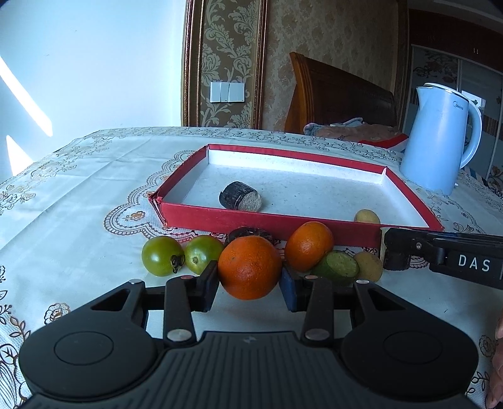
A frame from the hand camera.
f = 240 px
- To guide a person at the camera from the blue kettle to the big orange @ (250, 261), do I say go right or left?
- left
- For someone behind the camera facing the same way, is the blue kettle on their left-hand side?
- no
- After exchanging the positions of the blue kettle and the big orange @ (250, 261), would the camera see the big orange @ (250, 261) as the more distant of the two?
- yes
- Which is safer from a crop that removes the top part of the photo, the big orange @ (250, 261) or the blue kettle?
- the big orange
